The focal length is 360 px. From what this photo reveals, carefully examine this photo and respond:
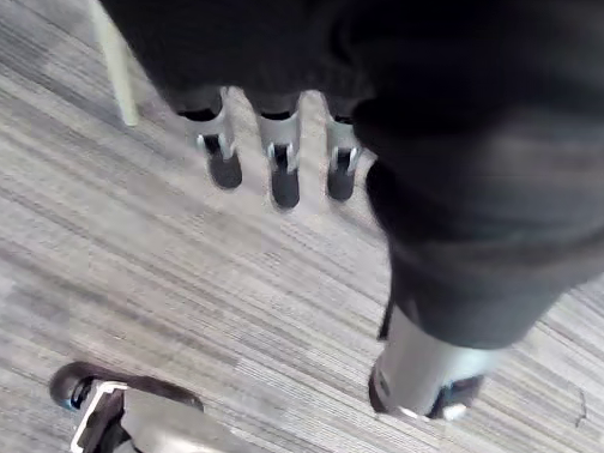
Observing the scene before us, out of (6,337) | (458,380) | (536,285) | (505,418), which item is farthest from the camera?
(505,418)

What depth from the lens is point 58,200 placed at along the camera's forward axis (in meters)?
0.552

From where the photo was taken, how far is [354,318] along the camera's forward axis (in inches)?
25.33

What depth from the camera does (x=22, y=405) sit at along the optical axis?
1.620 ft

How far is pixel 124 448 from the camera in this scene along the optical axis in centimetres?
28.5

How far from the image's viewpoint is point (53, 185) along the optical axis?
555mm

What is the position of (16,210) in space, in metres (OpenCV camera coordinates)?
(-0.393, -0.021, 0.535)

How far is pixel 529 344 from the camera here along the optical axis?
751 mm

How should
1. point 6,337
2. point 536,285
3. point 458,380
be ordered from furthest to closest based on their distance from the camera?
point 6,337, point 458,380, point 536,285

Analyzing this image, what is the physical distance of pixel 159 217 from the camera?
0.588 metres

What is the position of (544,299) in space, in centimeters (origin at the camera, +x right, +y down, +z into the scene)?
(5.6, 1.7, 7.9)

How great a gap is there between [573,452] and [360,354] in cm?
55.5

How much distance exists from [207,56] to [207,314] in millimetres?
532

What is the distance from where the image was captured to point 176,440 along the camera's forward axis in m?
0.281

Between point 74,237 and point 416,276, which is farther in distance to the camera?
point 74,237

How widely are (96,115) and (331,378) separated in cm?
56.3

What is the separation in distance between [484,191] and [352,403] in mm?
639

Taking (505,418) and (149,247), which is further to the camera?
(505,418)

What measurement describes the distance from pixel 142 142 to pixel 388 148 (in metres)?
0.614

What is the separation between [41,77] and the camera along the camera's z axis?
0.582 meters

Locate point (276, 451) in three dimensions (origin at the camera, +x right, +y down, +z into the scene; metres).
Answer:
(-0.040, 0.355, 0.560)

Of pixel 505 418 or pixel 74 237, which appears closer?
pixel 74 237

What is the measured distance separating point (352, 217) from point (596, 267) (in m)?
0.615
